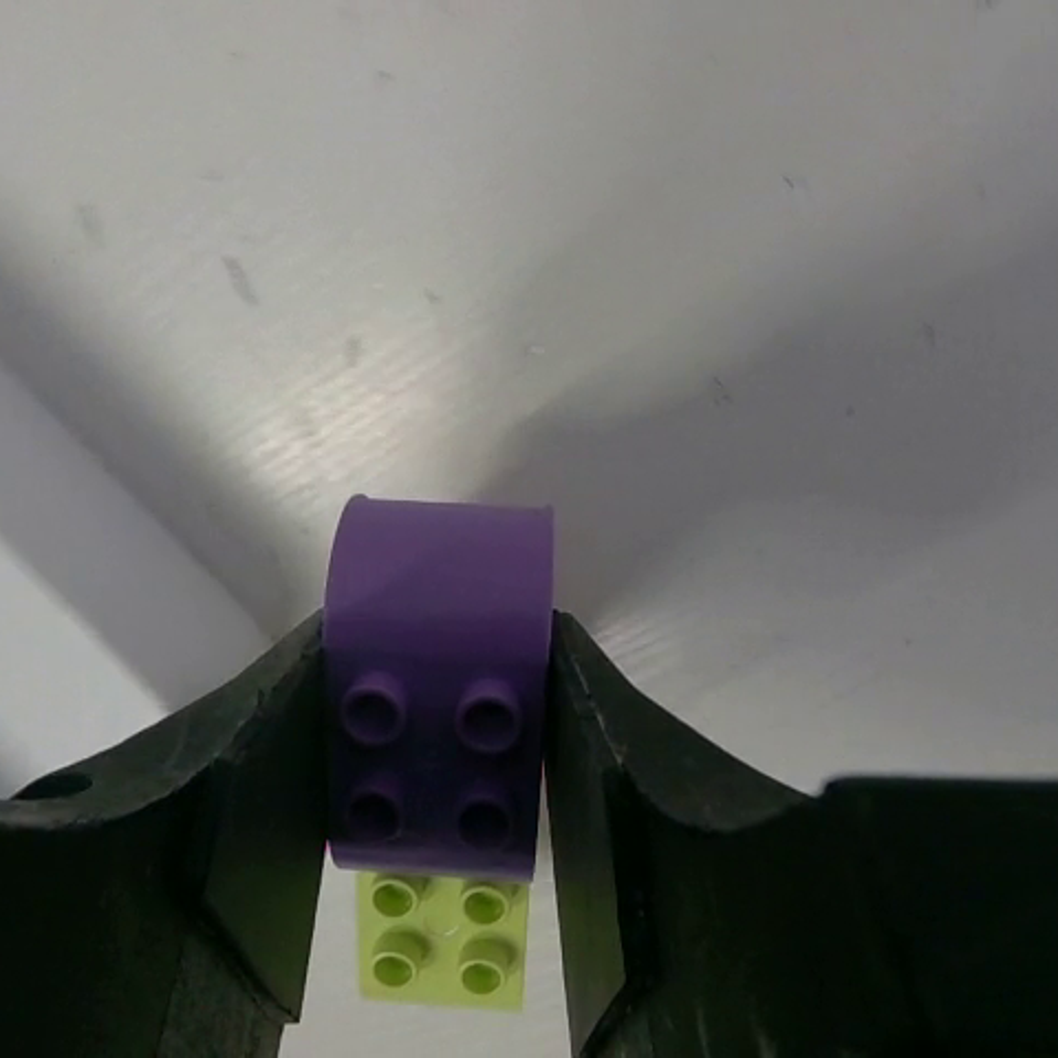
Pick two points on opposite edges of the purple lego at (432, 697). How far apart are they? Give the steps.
Actual size ≈ 5.7 cm
Endpoints: (420, 872), (446, 505)
Size in pixels = √((446 - 420)² + (872 - 505)²) = 368 px
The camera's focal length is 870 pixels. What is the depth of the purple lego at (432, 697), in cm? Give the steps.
Distance from the camera = focal length · actual size / size in pixels = 870 · 5.7 / 368 = 13.5 cm
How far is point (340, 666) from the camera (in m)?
0.13
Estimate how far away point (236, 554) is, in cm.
19.5
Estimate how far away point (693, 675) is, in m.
0.18
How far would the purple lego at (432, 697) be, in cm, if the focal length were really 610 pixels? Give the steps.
Distance from the camera = focal length · actual size / size in pixels = 610 · 5.7 / 368 = 9.4 cm
